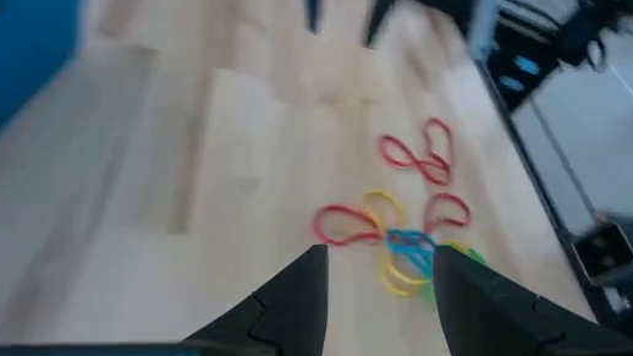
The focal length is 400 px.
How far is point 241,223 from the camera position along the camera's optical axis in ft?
0.799

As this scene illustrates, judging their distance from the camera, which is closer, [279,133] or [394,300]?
[394,300]

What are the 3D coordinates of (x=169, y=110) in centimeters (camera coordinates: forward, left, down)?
(27.9, 10.0, -4.5)

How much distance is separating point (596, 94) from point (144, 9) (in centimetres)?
370.2

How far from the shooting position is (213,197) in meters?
0.248

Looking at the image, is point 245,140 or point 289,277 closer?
point 289,277

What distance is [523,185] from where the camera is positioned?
380 millimetres

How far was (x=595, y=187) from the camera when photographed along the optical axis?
2.182 meters

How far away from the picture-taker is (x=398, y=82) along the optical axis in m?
0.413

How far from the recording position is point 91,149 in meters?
0.239

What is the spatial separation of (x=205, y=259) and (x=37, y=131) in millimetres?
121

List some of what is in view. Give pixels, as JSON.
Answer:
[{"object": "bands", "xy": [405, 219]}]

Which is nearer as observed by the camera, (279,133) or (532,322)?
(532,322)

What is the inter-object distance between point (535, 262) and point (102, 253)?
1.030ft

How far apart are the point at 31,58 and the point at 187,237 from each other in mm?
128

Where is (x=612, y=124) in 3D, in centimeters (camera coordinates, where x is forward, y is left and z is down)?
(285.2, -226.4, -41.4)

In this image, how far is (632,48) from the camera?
3293 millimetres

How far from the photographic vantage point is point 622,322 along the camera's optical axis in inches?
11.61
